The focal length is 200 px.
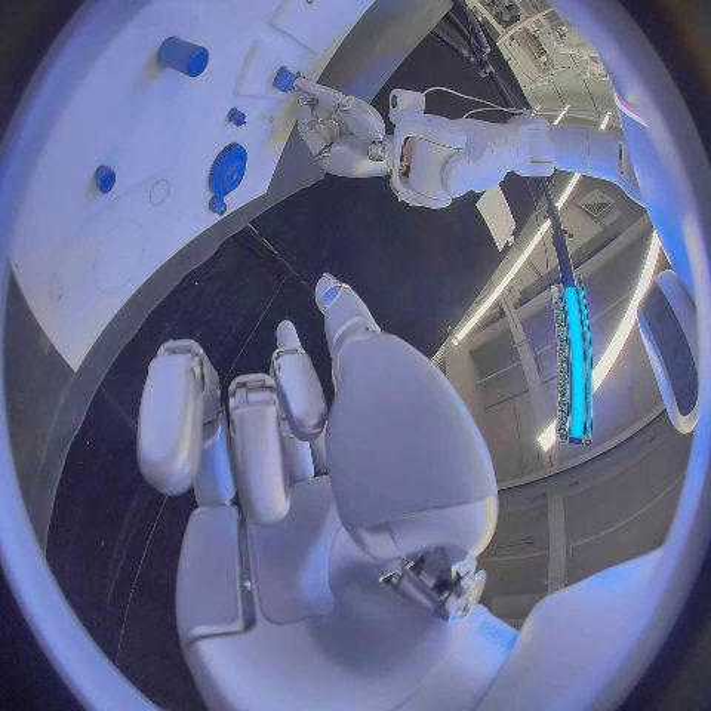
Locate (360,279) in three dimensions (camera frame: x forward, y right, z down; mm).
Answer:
(1030, 61, -324)

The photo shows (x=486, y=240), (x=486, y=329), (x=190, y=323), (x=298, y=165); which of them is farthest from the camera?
(x=486, y=329)

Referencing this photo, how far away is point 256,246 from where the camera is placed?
83.2cm

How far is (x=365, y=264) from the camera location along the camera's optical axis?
3.293 feet

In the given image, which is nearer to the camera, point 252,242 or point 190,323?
point 190,323

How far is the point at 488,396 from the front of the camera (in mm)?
2550

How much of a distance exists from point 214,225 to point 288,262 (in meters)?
0.75

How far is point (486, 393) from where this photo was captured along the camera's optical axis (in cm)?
257.6

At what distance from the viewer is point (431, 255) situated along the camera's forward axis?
101.2 centimetres

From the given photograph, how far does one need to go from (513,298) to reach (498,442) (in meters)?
1.87

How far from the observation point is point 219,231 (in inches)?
10.79

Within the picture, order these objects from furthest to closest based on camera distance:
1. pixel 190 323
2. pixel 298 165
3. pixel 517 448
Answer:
1. pixel 517 448
2. pixel 190 323
3. pixel 298 165

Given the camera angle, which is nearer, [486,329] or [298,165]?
[298,165]

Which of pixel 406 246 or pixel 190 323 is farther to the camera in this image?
pixel 406 246

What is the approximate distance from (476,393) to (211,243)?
328.5cm

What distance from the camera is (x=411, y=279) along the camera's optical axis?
1054mm

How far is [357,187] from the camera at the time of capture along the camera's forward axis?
84.7 centimetres

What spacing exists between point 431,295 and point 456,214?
413mm

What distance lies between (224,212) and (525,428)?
3.23m

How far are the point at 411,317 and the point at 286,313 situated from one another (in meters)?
0.69

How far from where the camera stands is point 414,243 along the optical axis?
0.98m

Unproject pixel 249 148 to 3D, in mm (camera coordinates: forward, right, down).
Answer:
(199, -137, -229)

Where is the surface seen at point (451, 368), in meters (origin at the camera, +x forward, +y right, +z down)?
(2.436, 1.337, 0.131)
